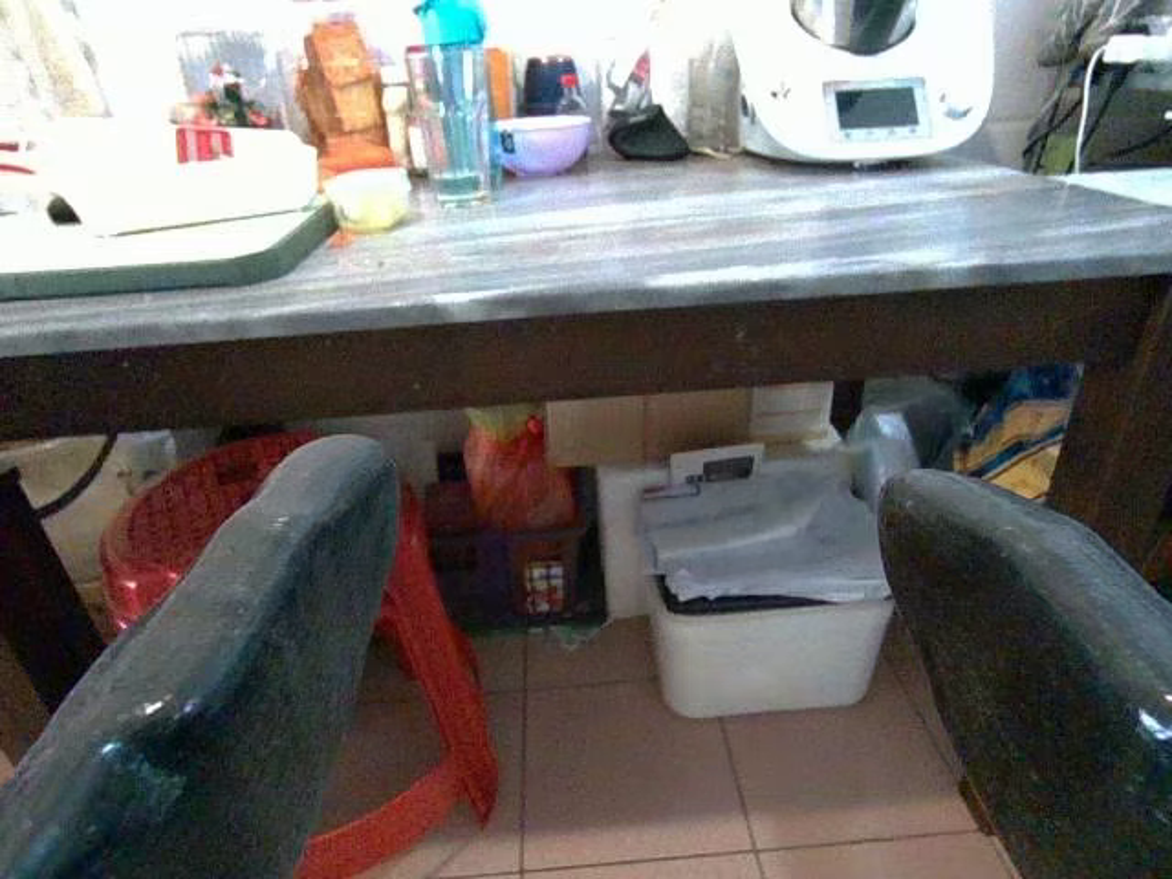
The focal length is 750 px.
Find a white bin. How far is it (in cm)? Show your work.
Pixel: (792, 658)
Opposite edges: (655, 651), (875, 661)
Size in pixels = √((875 - 655)² + (661 - 651)²) = 220 px
True size ≈ 28.5 cm
Distance from the camera = focal length · true size / size in pixels = 750 · 28.5 / 220 = 97.2 cm
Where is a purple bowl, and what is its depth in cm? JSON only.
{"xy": [539, 145], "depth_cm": 86.4}
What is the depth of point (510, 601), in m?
1.181
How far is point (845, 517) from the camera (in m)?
0.973
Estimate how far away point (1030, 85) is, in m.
1.036
